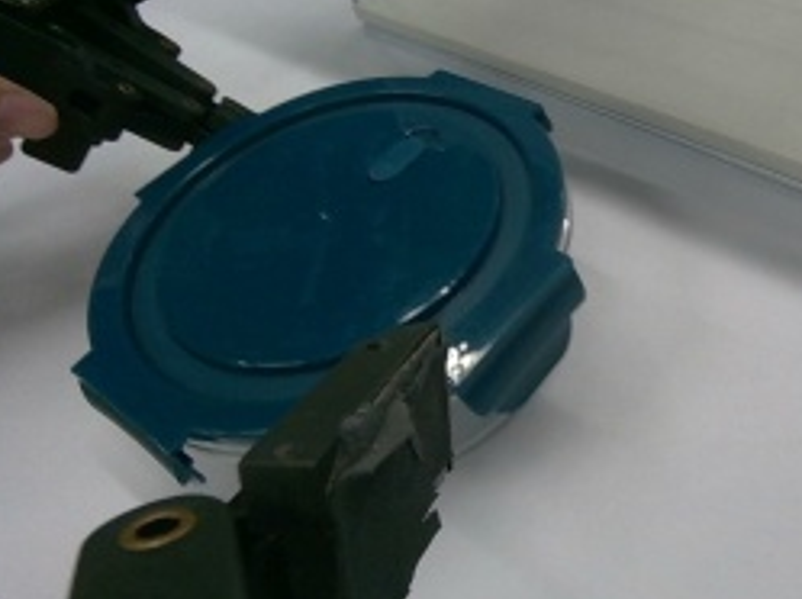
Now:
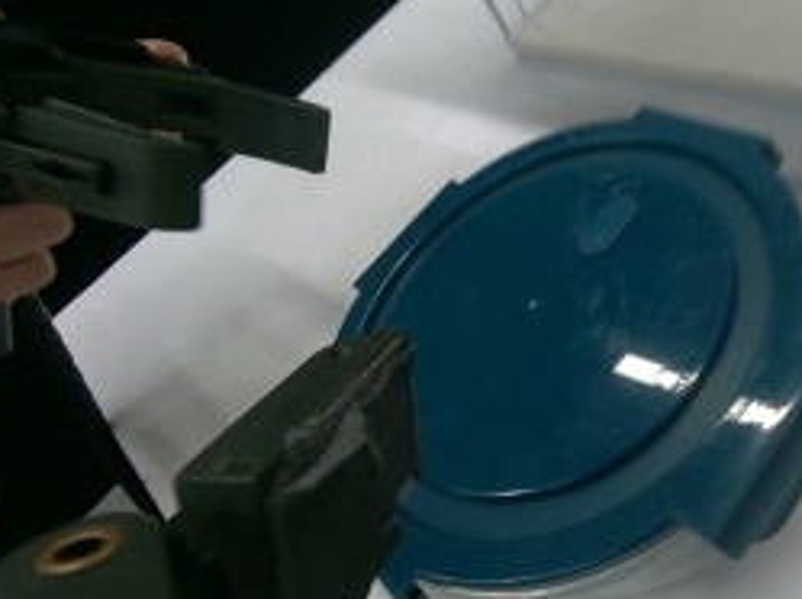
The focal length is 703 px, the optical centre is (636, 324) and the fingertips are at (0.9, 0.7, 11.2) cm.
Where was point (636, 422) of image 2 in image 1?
[401, 308]
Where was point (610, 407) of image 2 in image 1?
[382, 294]
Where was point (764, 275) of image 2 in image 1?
[525, 208]
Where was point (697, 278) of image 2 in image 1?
[468, 206]
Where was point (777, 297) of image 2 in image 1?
[533, 223]
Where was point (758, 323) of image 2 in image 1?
[515, 241]
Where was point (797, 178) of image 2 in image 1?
[570, 154]
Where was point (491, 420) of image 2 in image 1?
[269, 303]
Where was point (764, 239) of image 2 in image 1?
[528, 182]
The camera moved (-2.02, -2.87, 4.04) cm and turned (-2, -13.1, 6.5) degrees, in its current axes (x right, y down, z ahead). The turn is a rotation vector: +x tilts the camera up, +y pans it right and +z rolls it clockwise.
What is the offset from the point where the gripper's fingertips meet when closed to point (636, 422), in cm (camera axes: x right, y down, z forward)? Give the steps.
In image 1: (401, 308)
Lens distortion: small
Corrected for the turn = (401, 308) rotated by (2, 13.1, -6.5) degrees = (568, 301)
Shift in y = 301 - 422 = -121 px
Pixels from centre = 301 - 324 = -23 px
Depth = (focal length * move down - pixels from centre * move ahead) / shift = (703 * (-2.87) - (-23) * 4.04) / (-121) = (-2017.61 - (-92.92)) / (-121) = -1924.69 / (-121) = 15.9 cm
Right of the camera = (x - centre x) * depth / focal length = (636 - 636) * 15.9 / 703 = 0.0 cm
Down from the camera = (y - centre y) * depth / focal length = (422 - 324) * 15.9 / 703 = 2.2 cm
Offset = (right, down, depth) - fingertips = (0.0, 2.2, 15.9) - (0.9, 0.7, 11.2) = (-0.9, 1.5, 4.7) cm
If I closed now, would that point be between the fingertips? no
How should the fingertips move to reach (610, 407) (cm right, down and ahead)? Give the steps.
In image 1: (382, 294)
Lens distortion: small
Corrected for the turn = (382, 294) rotated by (2, 13.1, -6.5) degrees = (549, 290)
Shift in y = 290 - 407 = -117 px
Pixels from centre = 290 - 324 = -34 px
Depth = (focal length * move down - pixels from centre * move ahead) / shift = (703 * (-2.87) - (-34) * 4.04) / (-117) = (-2017.61 - (-137.36)) / (-117) = -1880.25 / (-117) = 16.1 cm
Right of the camera = (x - centre x) * depth / focal length = (610 - 636) * 16.1 / 703 = -0.6 cm
Down from the camera = (y - centre y) * depth / focal length = (407 - 324) * 16.1 / 703 = 1.9 cm
Offset = (right, down, depth) - fingertips = (-0.6, 1.9, 16.1) - (0.9, 0.7, 11.2) = (-1.5, 1.2, 4.9) cm
If I closed now, would that point be between the fingertips? no
